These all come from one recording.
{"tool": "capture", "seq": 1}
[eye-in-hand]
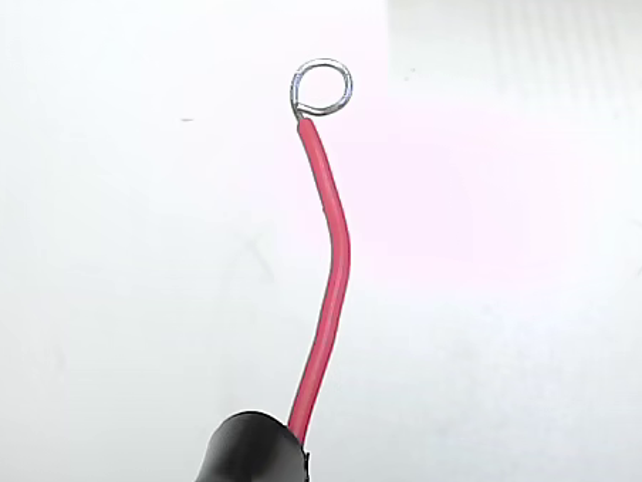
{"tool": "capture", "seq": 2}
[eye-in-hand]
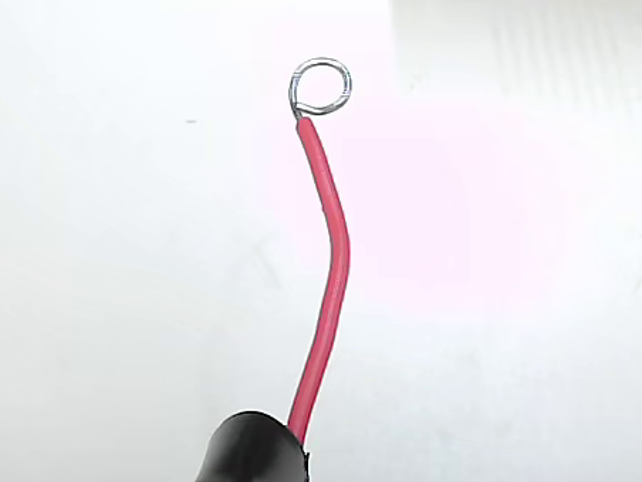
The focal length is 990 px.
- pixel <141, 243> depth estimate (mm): 256
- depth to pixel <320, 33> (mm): 287
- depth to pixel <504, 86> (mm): 279
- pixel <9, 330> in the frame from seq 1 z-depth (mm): 246
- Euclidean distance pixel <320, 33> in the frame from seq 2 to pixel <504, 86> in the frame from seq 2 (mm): 57
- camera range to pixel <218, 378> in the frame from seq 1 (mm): 239
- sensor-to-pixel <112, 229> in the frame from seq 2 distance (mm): 258
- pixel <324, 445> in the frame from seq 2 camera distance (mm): 233
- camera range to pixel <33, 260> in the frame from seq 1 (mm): 255
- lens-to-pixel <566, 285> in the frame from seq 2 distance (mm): 252
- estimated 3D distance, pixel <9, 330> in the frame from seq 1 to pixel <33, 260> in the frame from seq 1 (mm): 21
